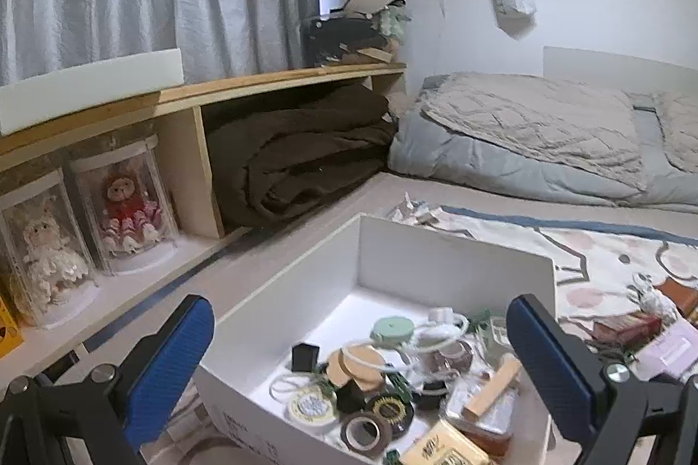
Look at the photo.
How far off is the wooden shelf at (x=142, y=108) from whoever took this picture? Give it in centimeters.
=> 43.4 cm
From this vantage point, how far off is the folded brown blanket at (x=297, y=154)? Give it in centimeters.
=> 64.9 cm
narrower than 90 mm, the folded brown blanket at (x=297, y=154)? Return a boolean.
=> false
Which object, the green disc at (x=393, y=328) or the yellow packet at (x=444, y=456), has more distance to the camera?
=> the green disc
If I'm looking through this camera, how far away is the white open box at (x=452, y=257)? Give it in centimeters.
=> 42.6 cm
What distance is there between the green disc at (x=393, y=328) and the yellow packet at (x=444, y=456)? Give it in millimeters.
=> 188 mm
